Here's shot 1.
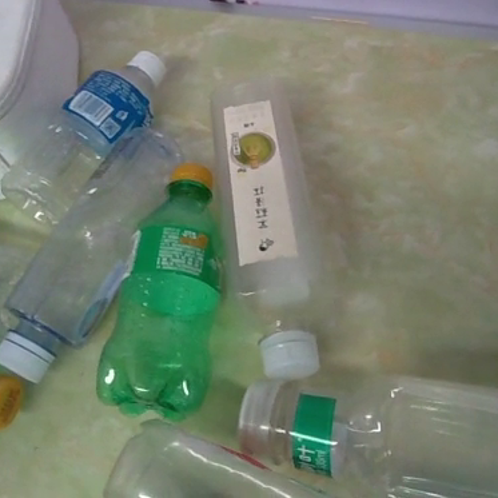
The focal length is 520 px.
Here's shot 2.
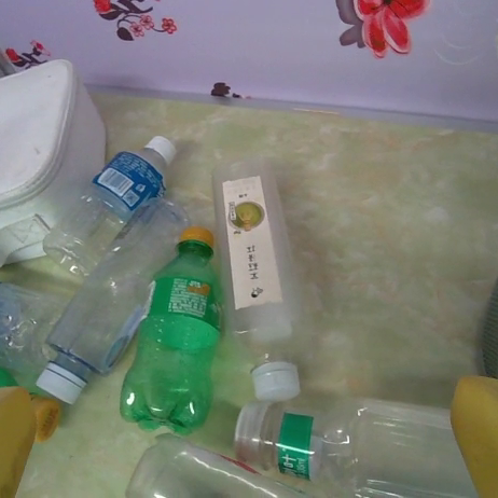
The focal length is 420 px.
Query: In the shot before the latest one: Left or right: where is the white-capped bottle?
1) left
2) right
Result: 1) left
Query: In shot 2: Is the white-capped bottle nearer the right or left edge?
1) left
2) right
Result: 1) left
